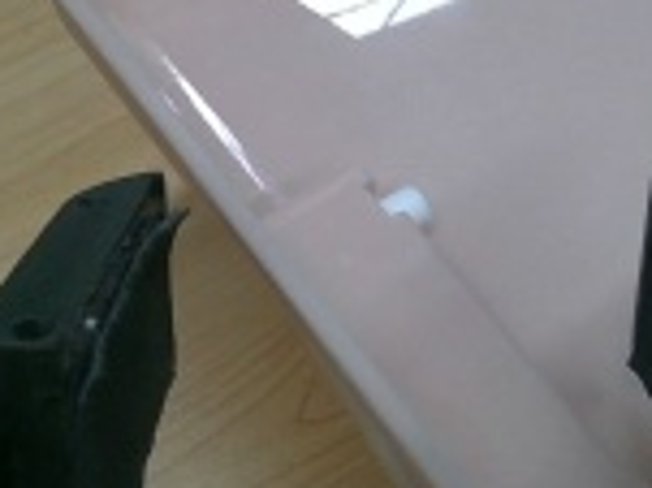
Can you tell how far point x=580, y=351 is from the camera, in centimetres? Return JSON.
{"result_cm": 12.6}
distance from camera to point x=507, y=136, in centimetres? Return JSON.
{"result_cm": 14.5}
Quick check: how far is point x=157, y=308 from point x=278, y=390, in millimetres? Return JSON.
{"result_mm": 118}
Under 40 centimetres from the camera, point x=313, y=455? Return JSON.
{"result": true}
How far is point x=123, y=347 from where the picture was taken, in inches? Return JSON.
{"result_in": 3.2}
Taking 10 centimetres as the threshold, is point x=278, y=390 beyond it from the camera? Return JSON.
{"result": true}
